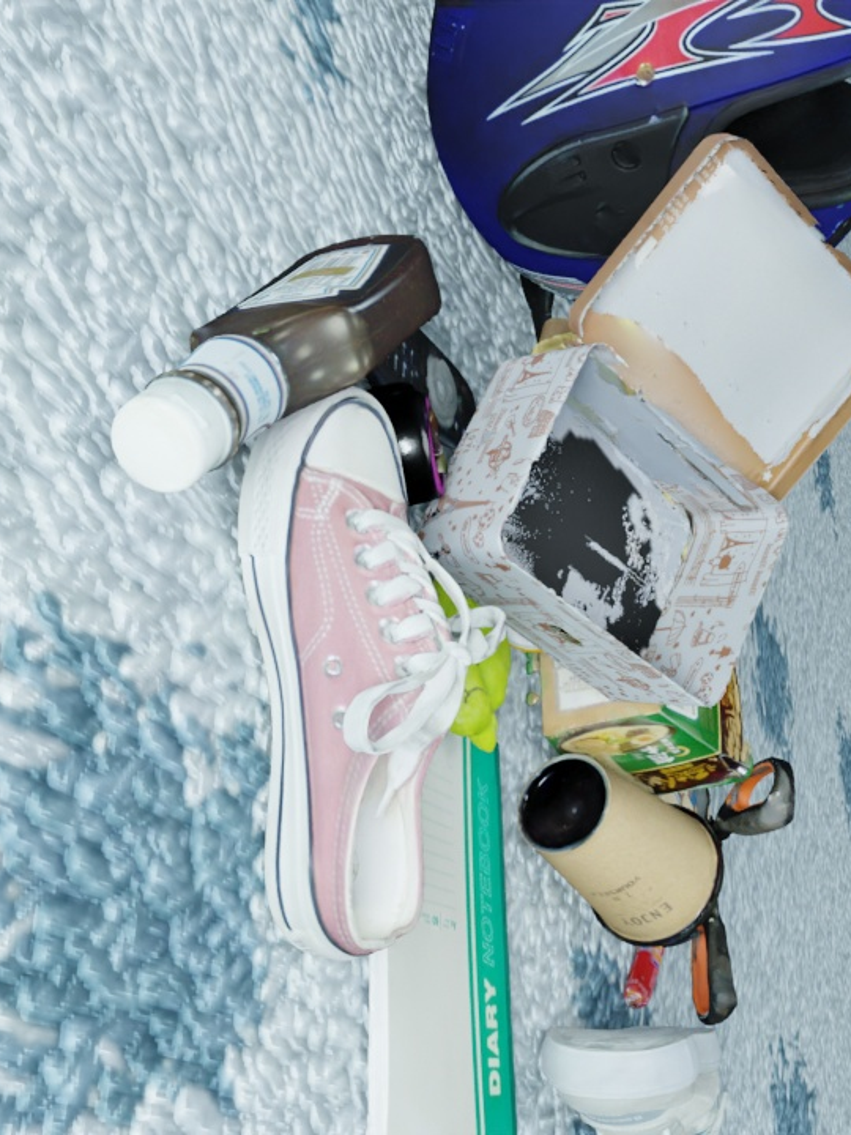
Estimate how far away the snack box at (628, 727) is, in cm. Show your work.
Edges: (541, 719), (744, 736)
Real size parallel to the image plane ≈ 12.7 cm
Size in pixels = √((744 − 541)² + (736 − 719)²) = 204 px
Focal length ≈ 1450 px
Distance from the camera = focal length × real size / size in pixels = 1450 × 12.7 / 204 = 90.3 cm
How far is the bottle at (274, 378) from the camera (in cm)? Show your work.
Edges: (118, 464), (428, 253)
Real size parallel to the image plane ≈ 14.9 cm
Size in pixels = √((428 − 118)² + (464 − 253)²) = 375 px
Distance from the camera = focal length × real size / size in pixels = 1450 × 14.9 / 375 = 57.6 cm
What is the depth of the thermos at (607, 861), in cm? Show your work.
Edges: (530, 781), (706, 916)
Real size parallel to the image plane ≈ 13.3 cm
Size in pixels = √((706 − 530)² + (916 − 781)²) = 222 px
Distance from the camera = focal length × real size / size in pixels = 1450 × 13.3 / 222 = 86.9 cm
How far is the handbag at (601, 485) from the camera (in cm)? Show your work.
Edges: (604, 345), (604, 628)
Real size parallel to the image plane ≈ 18.2 cm
Size in pixels = 628 − 345 = 283 px
Distance from the camera = focal length × real size / size in pixels = 1450 × 18.2 / 283 = 93.3 cm
